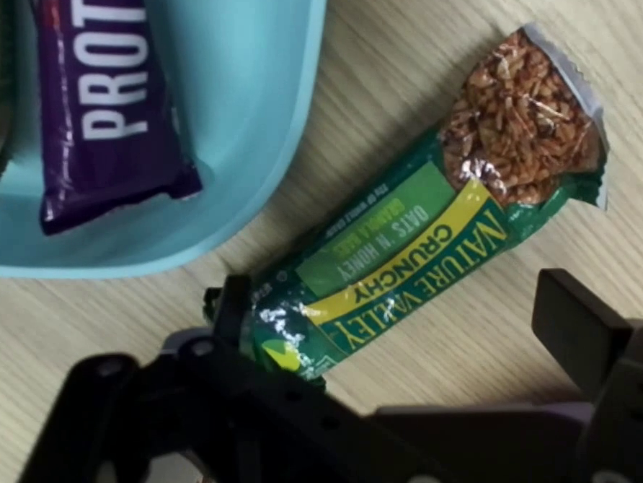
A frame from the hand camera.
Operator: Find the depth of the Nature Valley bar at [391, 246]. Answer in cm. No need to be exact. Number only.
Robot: 16
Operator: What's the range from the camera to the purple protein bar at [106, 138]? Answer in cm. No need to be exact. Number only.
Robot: 13
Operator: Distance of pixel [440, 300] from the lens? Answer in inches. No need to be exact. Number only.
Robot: 8
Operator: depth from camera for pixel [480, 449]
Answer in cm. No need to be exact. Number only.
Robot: 9
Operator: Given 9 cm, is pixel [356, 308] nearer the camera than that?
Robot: No
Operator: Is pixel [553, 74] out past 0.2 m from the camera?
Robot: No
